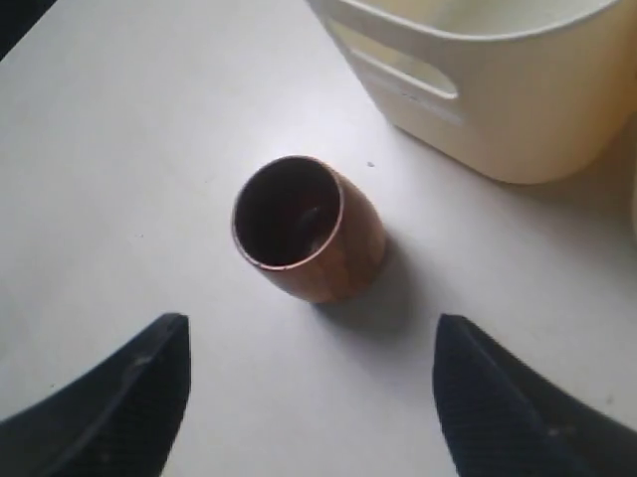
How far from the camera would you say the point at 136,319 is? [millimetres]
372 millimetres
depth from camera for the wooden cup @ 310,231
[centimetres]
32.2 centimetres
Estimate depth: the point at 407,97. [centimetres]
26.4 centimetres
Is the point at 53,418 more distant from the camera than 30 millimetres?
yes
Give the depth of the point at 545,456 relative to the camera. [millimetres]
69 millimetres
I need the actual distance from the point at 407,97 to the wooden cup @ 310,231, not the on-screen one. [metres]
0.108 metres
